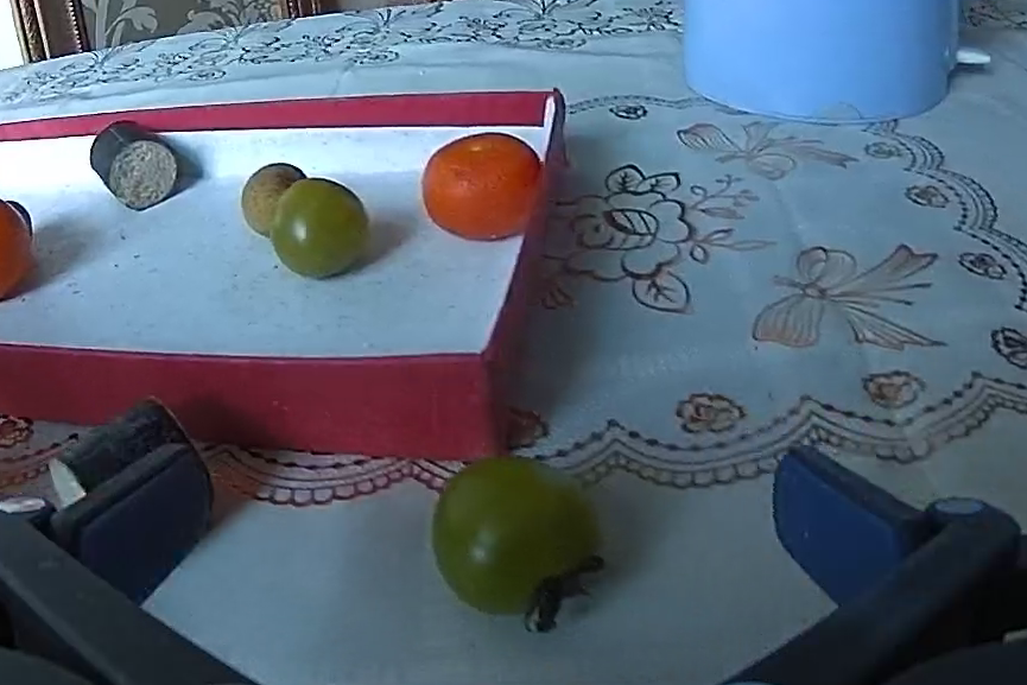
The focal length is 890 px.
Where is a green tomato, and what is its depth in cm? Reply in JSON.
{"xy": [515, 550], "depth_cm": 16.3}
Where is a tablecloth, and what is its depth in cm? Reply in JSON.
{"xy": [930, 387], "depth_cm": 21.8}
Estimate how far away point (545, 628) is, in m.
0.16
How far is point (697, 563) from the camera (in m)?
0.18
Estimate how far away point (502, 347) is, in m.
0.21
